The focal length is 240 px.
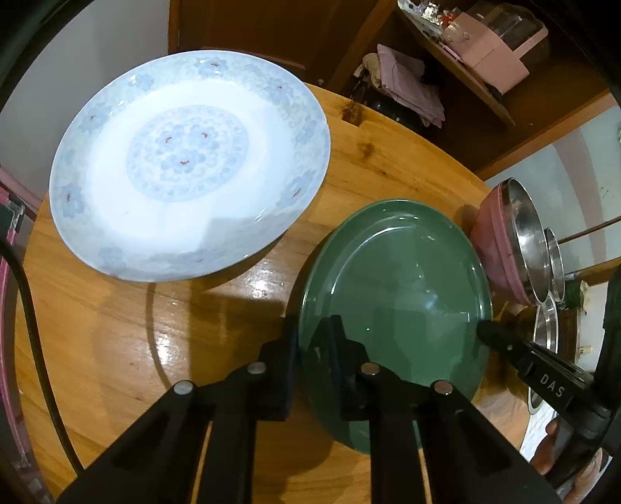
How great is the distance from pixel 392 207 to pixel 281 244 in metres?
0.076

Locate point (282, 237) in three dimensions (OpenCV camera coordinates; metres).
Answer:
(-0.016, -0.015, 0.140)

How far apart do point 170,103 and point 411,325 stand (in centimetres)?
23.5

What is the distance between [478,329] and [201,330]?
204 millimetres

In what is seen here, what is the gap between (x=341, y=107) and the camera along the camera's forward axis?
18.5cm

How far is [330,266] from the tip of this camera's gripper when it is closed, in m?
0.035

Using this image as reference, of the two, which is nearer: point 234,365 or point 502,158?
point 234,365

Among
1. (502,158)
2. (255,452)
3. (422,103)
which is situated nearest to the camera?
(255,452)

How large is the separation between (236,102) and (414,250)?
16.8 centimetres

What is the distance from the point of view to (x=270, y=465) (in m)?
0.106

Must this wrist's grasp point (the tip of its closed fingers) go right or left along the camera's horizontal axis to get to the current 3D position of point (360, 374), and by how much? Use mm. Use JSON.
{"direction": "right", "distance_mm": 18}

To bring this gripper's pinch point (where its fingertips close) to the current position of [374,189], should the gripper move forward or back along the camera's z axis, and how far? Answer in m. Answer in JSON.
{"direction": "forward", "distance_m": 0.042}

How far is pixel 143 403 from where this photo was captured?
9.2 centimetres

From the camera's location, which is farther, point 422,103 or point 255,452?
point 422,103

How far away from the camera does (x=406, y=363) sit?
14.0 centimetres

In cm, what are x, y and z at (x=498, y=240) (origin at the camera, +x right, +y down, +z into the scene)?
(15.0, -1.8, 14.4)

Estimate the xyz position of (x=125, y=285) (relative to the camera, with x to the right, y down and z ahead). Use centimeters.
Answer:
(-10.3, 1.3, 10.4)

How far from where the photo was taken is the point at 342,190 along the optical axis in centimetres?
16.2

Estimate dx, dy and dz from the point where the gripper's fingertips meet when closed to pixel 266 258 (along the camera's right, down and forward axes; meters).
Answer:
(-0.024, -0.037, 0.004)

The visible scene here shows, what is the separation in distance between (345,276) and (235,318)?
0.217ft

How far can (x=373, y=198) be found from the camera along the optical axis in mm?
170

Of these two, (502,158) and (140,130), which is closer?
(140,130)

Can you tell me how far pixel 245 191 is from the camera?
12.8cm

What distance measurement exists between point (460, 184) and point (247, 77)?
0.787 feet

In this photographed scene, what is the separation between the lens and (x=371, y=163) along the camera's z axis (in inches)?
7.03

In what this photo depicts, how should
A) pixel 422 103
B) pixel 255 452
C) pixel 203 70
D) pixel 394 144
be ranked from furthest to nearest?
pixel 422 103 → pixel 394 144 → pixel 203 70 → pixel 255 452

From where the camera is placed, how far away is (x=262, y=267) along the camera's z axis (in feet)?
0.435
